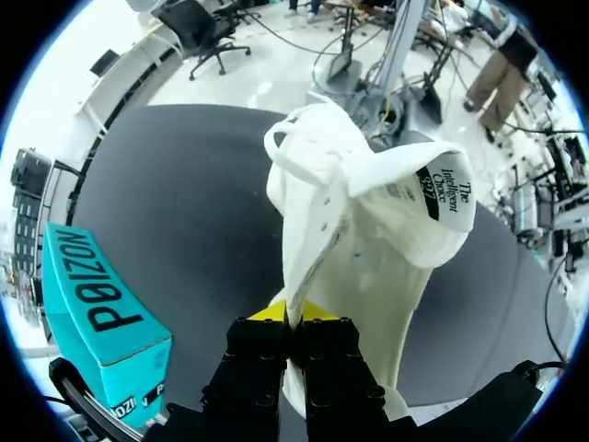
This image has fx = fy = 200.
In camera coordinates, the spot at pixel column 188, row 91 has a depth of 133.8 centimeters.
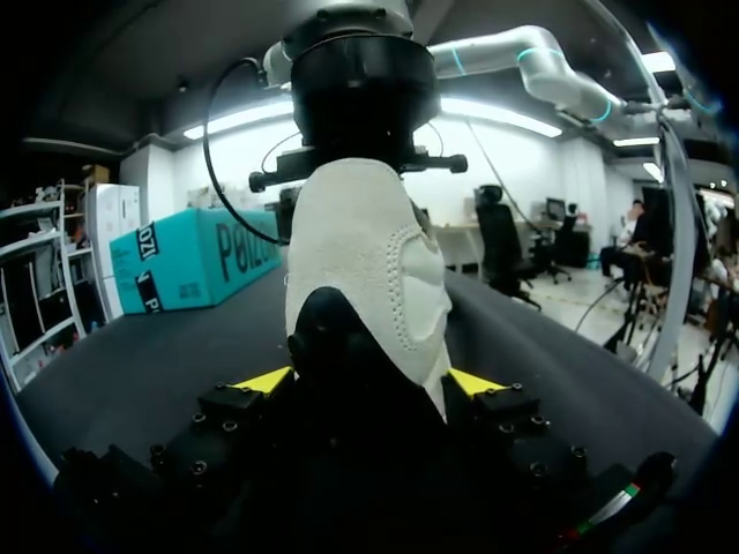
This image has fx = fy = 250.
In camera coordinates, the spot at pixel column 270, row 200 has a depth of 273.3 centimeters.
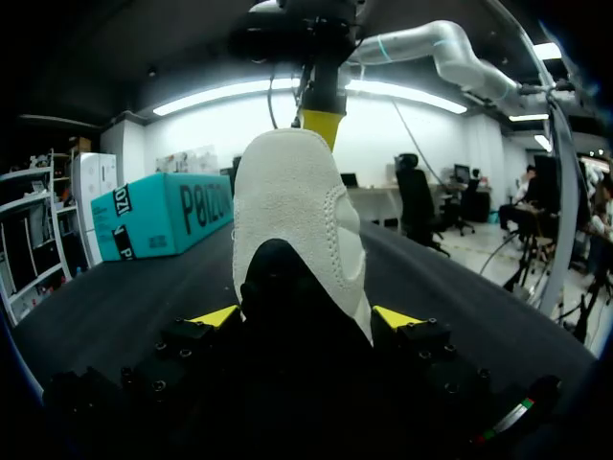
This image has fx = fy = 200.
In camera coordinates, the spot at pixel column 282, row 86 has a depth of 249.0 centimeters.
